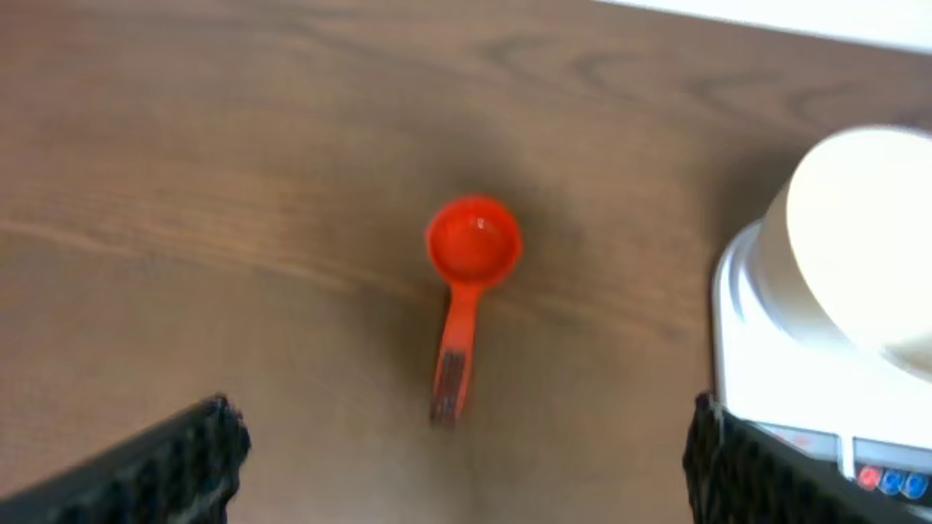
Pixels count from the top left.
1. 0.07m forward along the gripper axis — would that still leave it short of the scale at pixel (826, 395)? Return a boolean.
true
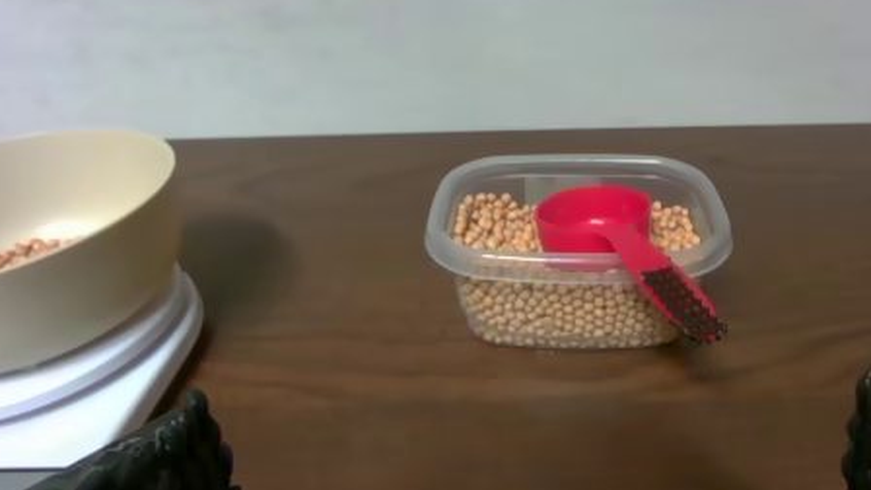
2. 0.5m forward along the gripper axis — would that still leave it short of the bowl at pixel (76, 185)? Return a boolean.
false
